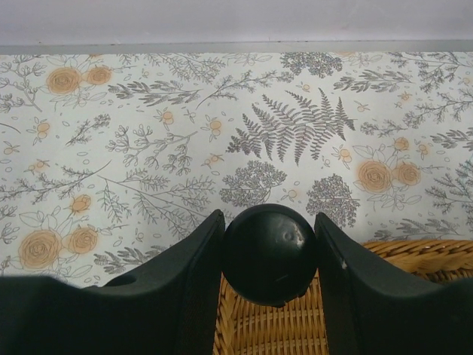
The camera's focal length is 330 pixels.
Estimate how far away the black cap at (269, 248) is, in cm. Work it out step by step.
True span ≈ 4.1 cm
Edges: (269, 203), (269, 305)
Span in the image = 305 − 203 = 102 px
Depth = focal length × true span / span in the image = 330 × 4.1 / 102 = 13.3 cm
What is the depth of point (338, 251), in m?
0.099
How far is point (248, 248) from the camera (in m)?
0.132
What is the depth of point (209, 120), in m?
0.384
